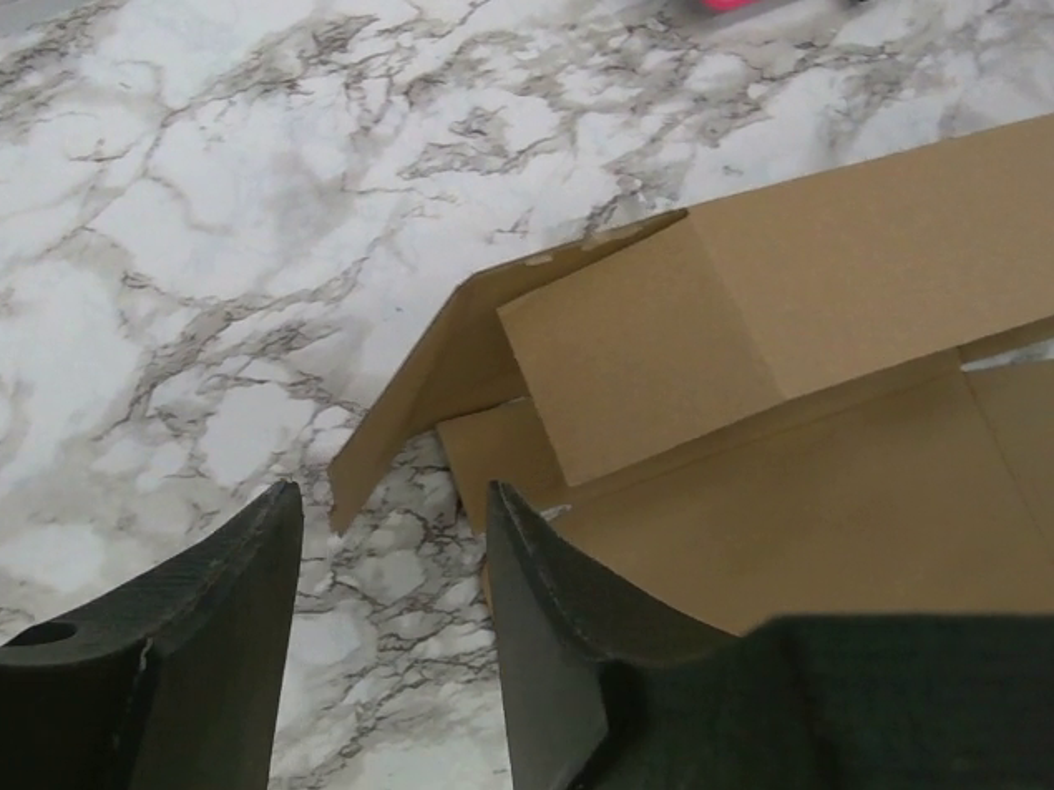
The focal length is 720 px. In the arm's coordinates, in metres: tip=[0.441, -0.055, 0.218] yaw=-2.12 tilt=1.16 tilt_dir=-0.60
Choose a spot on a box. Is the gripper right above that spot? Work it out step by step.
Box: pixel (691, 372)
Where the gripper would land: (359, 563)
Error right in the picture ~ 0.079 m
Error up in the picture ~ 0.036 m
Picture right, in the arm's axes = (cos(yaw), sin(yaw)) = (cos(-2.12), sin(-2.12)) = (-0.522, -0.853)
Picture up, in the arm's axes = (-sin(yaw), cos(yaw)) = (0.853, -0.522)
Move = error right * picture right + error up * picture up = 0.079 * (-0.522, -0.853) + 0.036 * (0.853, -0.522) = (-0.011, -0.086) m
New position = tip + move = (0.441, -0.055) + (-0.011, -0.086) = (0.430, -0.141) m
Distance to move = sqrt((-0.011)**2 + (-0.086)**2) = 0.087 m
Lined up (within 0.02 m)? 0.087 >= 0.02, so no
